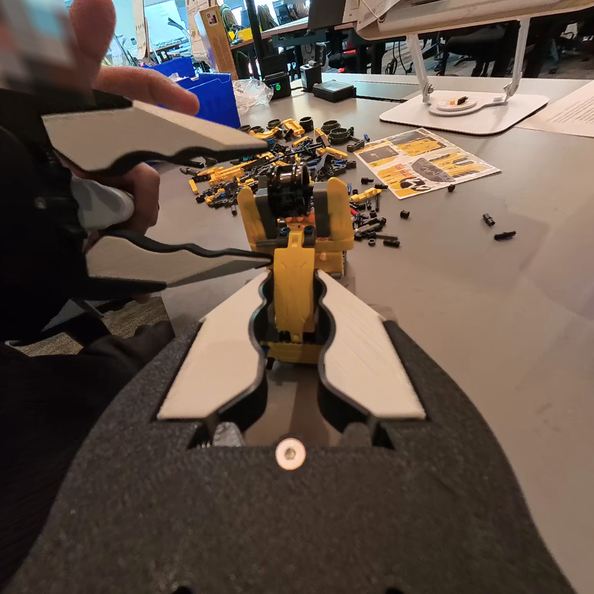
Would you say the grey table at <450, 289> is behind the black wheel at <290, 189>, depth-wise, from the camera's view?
Yep.
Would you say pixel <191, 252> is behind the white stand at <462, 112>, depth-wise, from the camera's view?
Nope.
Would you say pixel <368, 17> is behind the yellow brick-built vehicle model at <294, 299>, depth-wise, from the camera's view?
Yep.
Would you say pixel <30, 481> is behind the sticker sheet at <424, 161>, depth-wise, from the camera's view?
Nope.
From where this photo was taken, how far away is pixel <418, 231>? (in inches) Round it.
10 inches.
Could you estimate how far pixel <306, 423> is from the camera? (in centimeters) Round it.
16 centimeters.
